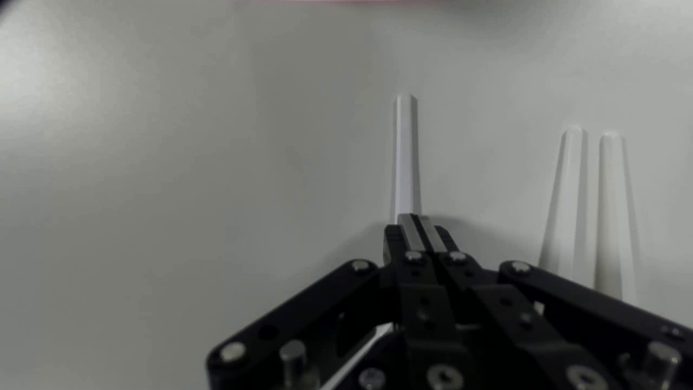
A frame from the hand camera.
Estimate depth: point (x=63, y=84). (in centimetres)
About 18.6 cm.
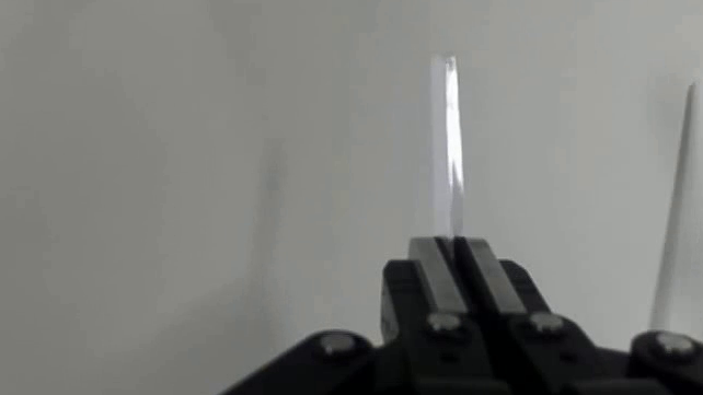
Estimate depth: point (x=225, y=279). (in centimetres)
About 24.5 cm.
